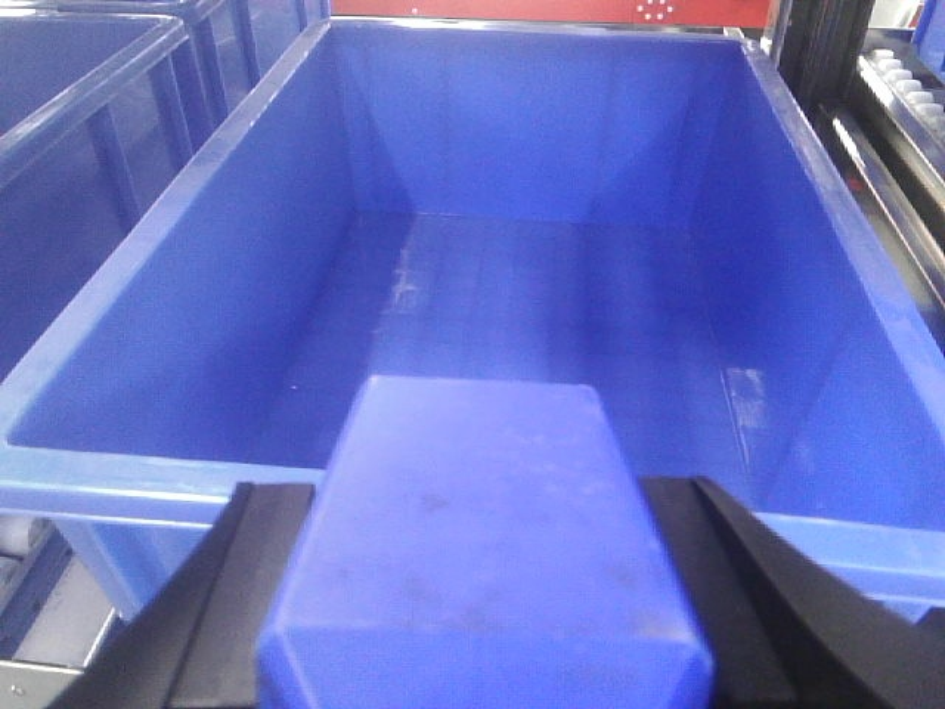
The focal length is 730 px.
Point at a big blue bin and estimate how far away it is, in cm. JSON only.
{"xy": [609, 210], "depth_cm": 66.6}
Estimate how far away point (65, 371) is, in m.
0.285
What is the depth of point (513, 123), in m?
0.627
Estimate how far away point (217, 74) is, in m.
0.668
